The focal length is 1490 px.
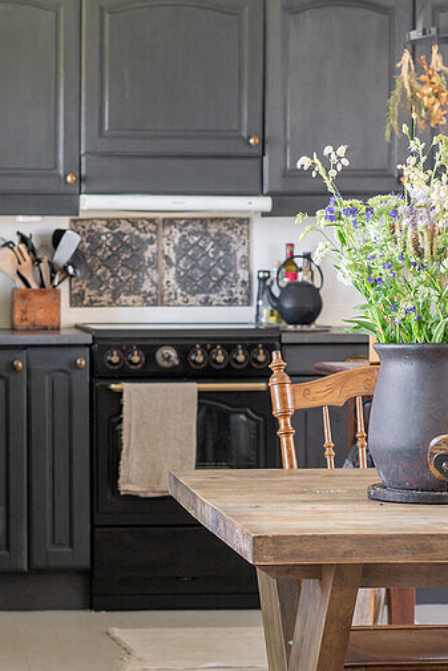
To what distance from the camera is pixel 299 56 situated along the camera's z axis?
236 inches

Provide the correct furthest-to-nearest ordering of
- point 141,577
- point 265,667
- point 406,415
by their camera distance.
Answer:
point 141,577
point 265,667
point 406,415

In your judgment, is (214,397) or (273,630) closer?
(273,630)

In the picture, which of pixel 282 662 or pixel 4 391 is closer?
pixel 282 662

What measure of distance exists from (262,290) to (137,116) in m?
0.95

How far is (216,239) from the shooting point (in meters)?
6.39

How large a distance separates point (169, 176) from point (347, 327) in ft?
3.21

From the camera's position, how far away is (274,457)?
5.67 m

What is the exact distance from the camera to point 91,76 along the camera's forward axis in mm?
5850

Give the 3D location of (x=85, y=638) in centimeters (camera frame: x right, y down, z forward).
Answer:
(-47, 102, 497)

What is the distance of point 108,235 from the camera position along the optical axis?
6289 mm

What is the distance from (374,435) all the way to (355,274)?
0.27m

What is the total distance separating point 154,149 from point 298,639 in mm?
3764

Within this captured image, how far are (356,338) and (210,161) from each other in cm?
93

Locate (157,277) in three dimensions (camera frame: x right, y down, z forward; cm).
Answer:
(-28, -25, 634)

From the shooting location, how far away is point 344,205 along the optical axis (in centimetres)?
241

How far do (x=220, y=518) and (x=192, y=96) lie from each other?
3.92 metres

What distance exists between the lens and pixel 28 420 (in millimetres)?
5520

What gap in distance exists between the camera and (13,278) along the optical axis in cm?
601

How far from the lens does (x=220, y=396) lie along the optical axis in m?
5.60

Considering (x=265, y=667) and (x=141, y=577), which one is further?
(x=141, y=577)

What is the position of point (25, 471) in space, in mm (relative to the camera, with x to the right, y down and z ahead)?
(-740, 507, 5515)

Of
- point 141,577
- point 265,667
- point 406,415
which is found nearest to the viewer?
point 406,415
